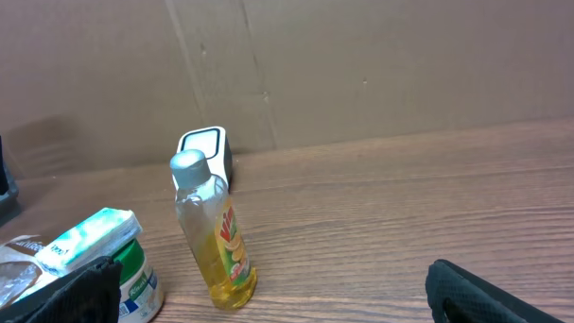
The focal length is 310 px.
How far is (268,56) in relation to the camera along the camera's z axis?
22.23 inches

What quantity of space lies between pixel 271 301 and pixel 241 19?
46.5 cm

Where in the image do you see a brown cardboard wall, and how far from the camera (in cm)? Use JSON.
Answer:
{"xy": [360, 59], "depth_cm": 53.8}

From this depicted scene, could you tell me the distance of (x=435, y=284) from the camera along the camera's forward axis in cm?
9.1

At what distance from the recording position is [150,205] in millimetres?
541

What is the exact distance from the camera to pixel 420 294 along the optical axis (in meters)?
0.285

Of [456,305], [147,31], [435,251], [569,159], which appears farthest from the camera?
[147,31]

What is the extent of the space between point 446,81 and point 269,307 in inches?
18.37

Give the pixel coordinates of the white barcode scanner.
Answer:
(206, 148)

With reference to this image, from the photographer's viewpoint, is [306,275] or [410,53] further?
[410,53]

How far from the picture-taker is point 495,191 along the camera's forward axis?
0.397m

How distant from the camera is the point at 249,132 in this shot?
0.645 meters

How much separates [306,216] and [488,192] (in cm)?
23.7

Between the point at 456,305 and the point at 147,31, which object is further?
the point at 147,31

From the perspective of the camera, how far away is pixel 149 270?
318mm

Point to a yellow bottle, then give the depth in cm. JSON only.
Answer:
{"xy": [213, 233], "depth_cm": 27.6}

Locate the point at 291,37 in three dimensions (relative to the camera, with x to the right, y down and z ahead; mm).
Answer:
(8, -220, 541)

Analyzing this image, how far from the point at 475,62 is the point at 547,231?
1.000 feet

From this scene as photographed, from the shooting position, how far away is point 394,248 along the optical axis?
34.1cm

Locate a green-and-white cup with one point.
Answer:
[126, 262]

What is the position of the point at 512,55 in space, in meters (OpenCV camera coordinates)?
(0.362, -0.171, 0.495)
